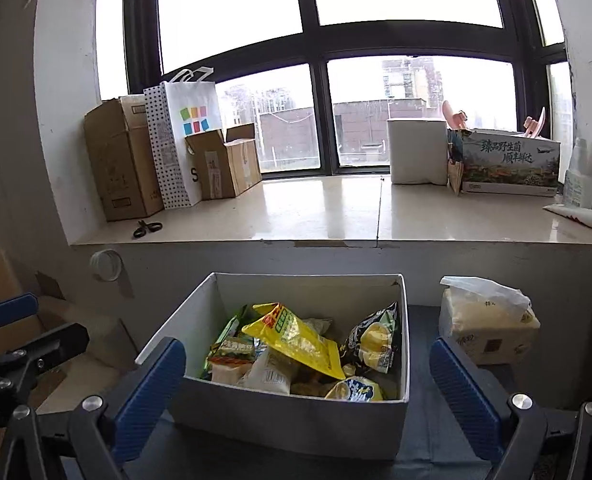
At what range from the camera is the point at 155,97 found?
0.732 meters

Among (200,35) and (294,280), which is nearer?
(294,280)

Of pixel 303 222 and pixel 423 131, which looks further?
pixel 423 131

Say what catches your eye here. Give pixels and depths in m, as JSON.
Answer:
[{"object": "dotted paper bag", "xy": [181, 135], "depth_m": 0.812}]

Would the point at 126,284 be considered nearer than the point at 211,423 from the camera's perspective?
No

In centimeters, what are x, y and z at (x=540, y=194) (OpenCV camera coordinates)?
(65.2, -13.4, 58.3)

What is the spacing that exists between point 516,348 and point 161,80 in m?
1.417

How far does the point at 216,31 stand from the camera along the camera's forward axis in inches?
36.10

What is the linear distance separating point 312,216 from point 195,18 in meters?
1.016

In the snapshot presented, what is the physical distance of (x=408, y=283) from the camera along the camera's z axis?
475 millimetres

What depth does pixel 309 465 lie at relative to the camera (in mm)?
253

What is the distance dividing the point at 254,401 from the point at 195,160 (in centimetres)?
78.3

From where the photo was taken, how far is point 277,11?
0.825m

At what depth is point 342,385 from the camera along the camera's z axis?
0.280m

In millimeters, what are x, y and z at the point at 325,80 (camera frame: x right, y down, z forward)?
(93, -534, 882)

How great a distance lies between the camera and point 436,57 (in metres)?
0.760

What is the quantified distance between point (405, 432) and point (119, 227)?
35.34 inches

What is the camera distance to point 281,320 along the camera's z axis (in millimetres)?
325
